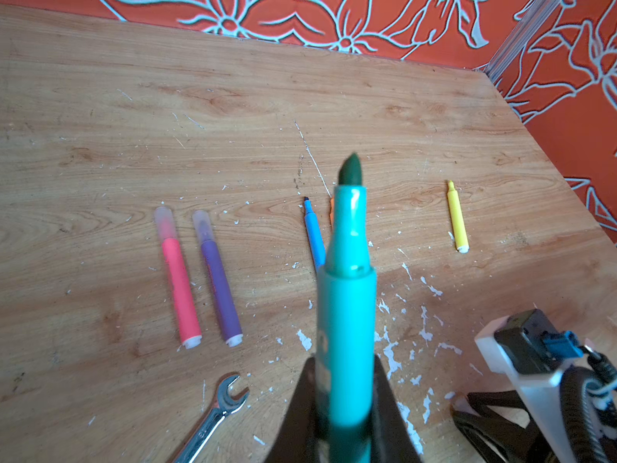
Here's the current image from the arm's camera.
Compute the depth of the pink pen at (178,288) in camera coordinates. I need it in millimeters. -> around 254 mm
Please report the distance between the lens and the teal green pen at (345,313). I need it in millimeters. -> around 60 mm
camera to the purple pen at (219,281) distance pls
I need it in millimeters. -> around 265 mm
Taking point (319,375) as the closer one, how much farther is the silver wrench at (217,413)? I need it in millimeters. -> around 160 mm
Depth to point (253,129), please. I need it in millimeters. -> around 376 mm
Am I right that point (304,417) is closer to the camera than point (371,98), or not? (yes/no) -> yes
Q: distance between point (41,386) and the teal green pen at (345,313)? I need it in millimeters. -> around 275 mm
